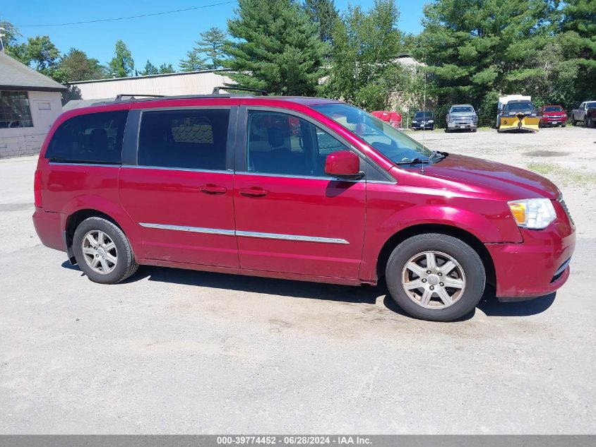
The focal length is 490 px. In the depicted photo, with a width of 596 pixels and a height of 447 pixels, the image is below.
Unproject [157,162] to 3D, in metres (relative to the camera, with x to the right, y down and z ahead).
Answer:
(-1.39, -0.60, 4.85)

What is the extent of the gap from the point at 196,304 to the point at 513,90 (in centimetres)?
3834

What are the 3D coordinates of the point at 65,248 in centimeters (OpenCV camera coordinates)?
(-256, 28, 542)

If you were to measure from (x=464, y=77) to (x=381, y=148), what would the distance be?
36429mm

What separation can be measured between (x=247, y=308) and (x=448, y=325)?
179 cm

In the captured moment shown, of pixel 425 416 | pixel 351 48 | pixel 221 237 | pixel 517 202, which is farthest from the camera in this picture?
pixel 351 48

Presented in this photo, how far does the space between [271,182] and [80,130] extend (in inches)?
95.0

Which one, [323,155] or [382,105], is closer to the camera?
[323,155]

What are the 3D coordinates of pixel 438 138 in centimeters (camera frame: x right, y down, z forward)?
(783, -473, 2752)

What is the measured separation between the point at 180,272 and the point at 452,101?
37.4m

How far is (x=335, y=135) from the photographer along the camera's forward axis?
14.0ft

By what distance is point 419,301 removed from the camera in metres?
4.15

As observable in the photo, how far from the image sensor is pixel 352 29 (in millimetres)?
33628

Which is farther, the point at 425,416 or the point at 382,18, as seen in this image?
the point at 382,18

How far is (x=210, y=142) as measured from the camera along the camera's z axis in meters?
4.66

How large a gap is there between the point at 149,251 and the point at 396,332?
103 inches

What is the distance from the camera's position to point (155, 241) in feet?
16.3

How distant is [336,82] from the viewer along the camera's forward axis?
34346 mm

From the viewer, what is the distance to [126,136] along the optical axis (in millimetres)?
5014

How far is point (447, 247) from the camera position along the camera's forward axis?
3942 mm

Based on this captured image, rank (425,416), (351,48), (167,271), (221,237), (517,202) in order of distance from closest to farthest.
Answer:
(425,416) < (517,202) < (221,237) < (167,271) < (351,48)

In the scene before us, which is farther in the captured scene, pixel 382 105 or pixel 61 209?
pixel 382 105

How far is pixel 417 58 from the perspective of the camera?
39351 mm
